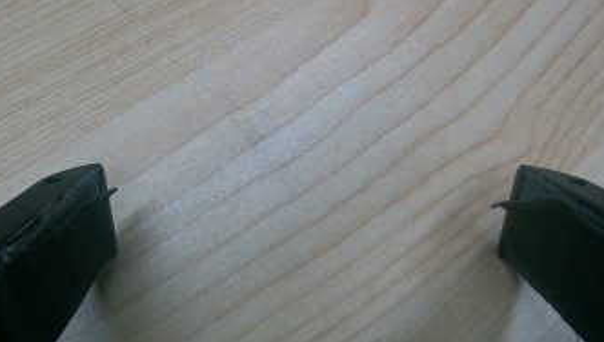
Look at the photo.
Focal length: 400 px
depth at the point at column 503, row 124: 11.2 centimetres.
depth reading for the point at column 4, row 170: 9.4 centimetres.
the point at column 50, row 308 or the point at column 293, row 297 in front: The point at column 50, row 308.
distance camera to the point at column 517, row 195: 8.5 centimetres.
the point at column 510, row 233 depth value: 8.6 centimetres.
